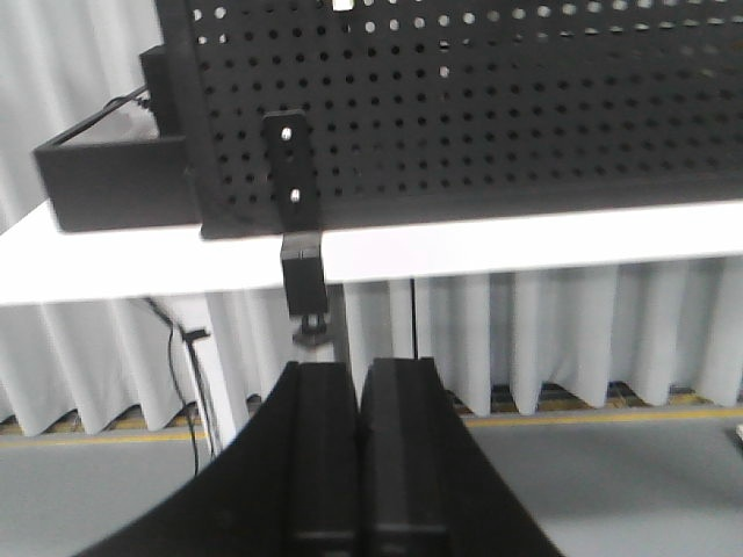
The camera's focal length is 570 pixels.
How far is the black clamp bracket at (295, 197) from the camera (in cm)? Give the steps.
Physical size ≈ 18.2 cm
Opposite edges: (284, 112), (315, 345)
Size in the image = sqrt((315 - 284)^2 + (345 - 112)^2) = 235 px
Distance from the camera = focal length * physical size / size in the image = 570 * 18.2 / 235 = 44.1 cm
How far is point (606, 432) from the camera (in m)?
1.34
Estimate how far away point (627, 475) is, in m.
1.23
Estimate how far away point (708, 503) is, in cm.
115.5
